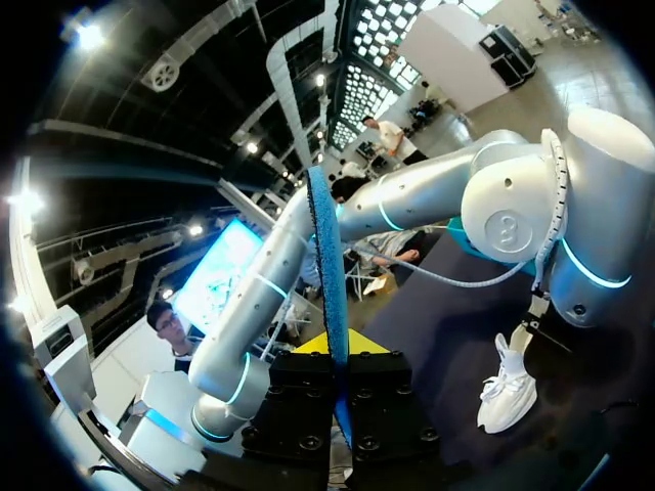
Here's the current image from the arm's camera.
how far away is the spot at x=232, y=227 from the camera in this shot
1.75 m

the spot at x=229, y=239 further than 0.89 m from cam
Write 1 for yes and 0 for no.
1

I need to know which is nearer the camera, the spot at x=464, y=86 or the spot at x=401, y=98.
the spot at x=464, y=86

i need the depth for the spot at x=246, y=119
5.13 m

Given 4.4 m, is the spot at x=348, y=135 nearer the camera than that? Write 1 for yes and 0 for no.
0

What's the camera's distance to the spot at x=280, y=158?
7.48 m

